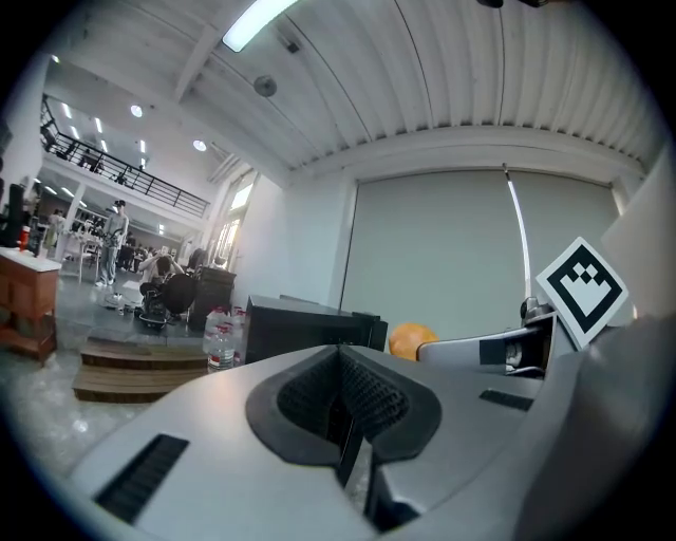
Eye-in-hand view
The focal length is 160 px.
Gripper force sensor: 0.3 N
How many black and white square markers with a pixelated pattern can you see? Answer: One
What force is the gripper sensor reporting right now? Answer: The gripper force sensor reads 0.3 N.
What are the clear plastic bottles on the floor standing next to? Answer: A dark box-like object
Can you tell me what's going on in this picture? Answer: A fisheye view past a grey gripper shows a bright indoor space with white walls, a ribbed ceiling, wooden steps and people in the background on the left.
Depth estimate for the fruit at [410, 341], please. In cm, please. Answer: 16
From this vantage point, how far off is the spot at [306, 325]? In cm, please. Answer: 44
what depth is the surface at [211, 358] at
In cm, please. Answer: 121
